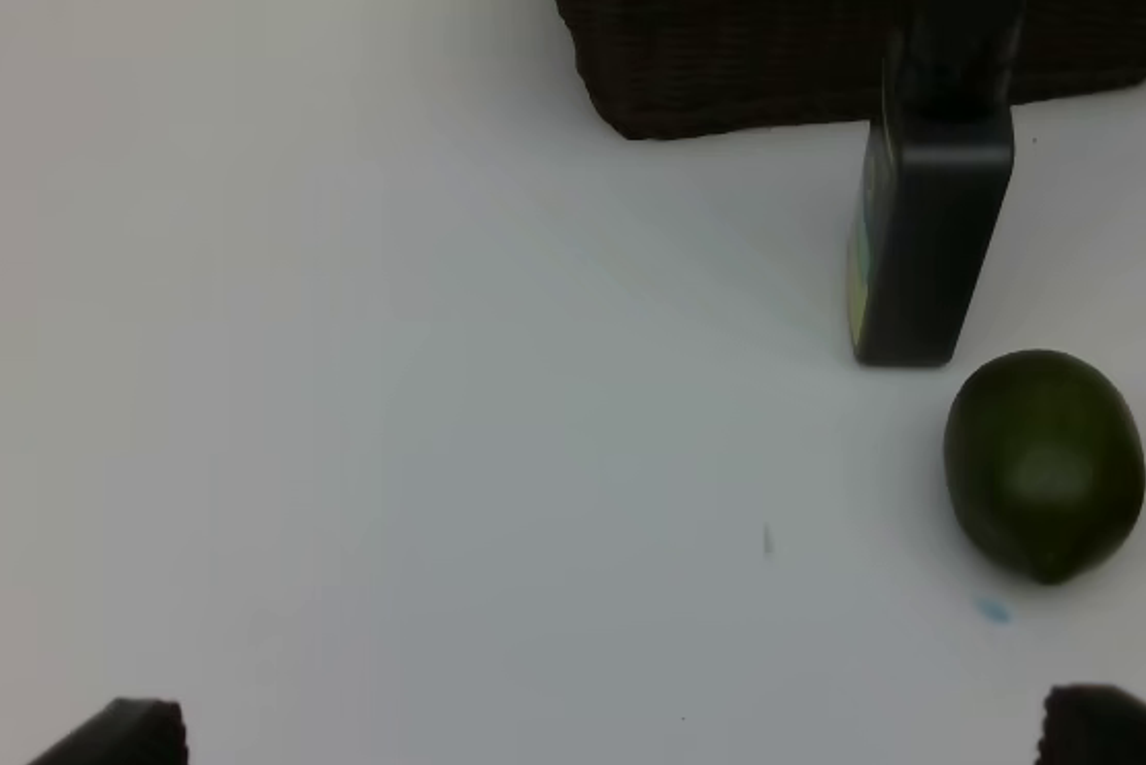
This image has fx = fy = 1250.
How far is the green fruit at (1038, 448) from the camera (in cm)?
39.4
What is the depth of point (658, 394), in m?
0.44
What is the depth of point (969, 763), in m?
0.36
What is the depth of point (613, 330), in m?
0.46
